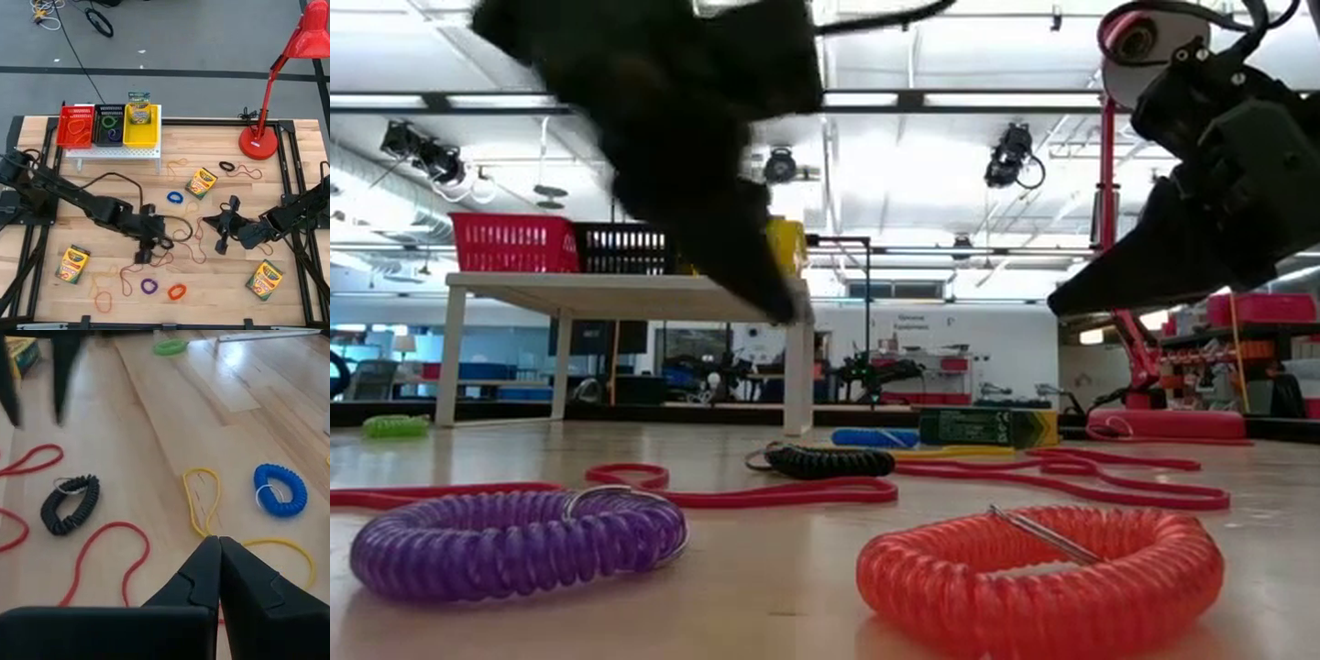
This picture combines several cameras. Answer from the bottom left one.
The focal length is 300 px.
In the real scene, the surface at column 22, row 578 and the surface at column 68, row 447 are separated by 6 inches, point to point.
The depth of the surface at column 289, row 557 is 8 inches.
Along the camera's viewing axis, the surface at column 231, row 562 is 3 inches out.
